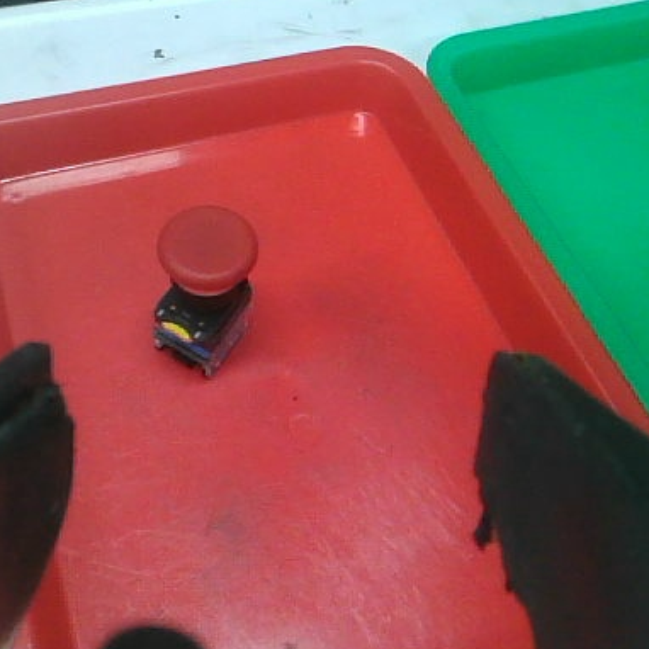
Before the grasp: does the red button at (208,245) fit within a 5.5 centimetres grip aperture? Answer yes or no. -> yes
